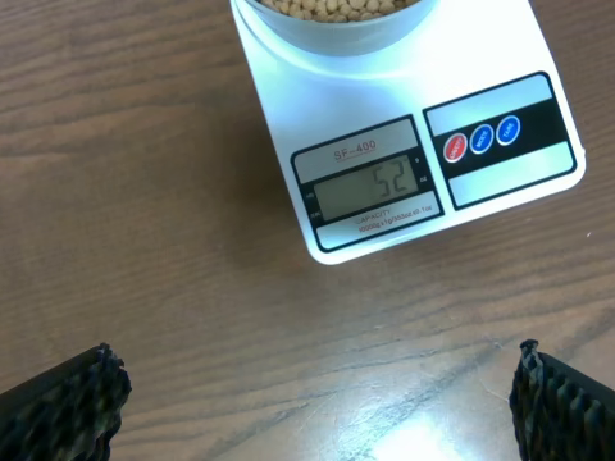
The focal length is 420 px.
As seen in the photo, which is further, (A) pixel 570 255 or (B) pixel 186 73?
(B) pixel 186 73

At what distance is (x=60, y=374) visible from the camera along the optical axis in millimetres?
81

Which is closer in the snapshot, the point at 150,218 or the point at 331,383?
the point at 331,383

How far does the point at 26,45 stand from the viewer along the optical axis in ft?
0.874

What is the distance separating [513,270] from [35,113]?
11.72 inches

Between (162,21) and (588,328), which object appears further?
(162,21)

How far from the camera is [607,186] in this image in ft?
0.724

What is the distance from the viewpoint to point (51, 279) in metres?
0.247

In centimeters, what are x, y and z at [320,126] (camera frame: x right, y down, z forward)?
(0.7, -5.5, 21.8)

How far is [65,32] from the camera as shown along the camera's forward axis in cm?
26.5

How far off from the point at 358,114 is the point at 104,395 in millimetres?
172

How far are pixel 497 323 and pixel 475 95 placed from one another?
12.1 cm

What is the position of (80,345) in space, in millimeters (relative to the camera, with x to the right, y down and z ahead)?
(-130, 66, 241)

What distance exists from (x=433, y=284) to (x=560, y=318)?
2.71 inches

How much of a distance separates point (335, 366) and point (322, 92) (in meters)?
0.147

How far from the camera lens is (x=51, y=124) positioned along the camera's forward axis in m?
0.259

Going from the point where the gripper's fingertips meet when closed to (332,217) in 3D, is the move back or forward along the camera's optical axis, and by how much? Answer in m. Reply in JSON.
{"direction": "forward", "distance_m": 0.122}

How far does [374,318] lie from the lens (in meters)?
0.226

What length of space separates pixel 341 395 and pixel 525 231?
0.134 meters

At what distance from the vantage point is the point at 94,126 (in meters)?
0.256

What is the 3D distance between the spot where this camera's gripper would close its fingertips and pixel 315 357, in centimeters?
13.7

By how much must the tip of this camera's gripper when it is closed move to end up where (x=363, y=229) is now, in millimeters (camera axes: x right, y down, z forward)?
(27, -34, 121)

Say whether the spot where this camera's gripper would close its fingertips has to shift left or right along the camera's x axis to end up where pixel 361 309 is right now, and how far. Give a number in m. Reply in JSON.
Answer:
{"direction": "right", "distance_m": 0.028}

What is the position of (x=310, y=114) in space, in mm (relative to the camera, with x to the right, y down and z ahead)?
(2, -61, 219)

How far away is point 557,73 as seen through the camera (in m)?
0.228
